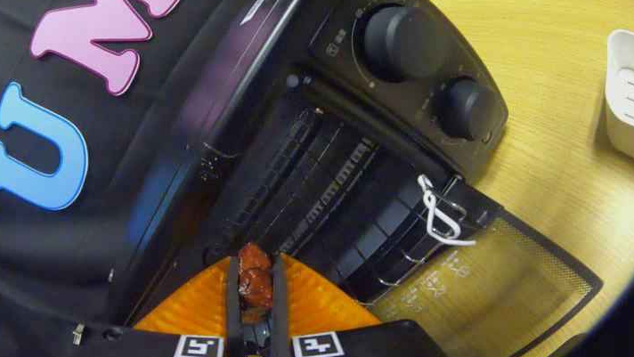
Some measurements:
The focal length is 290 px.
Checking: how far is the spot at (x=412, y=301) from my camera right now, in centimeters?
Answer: 21.6 cm
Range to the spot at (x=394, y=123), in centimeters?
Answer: 14.3 cm
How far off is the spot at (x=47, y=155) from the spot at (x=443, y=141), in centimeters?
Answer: 78.7 cm
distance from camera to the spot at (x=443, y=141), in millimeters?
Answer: 164 mm
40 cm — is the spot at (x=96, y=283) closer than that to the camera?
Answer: No
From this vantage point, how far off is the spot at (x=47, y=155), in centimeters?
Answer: 48.2 cm
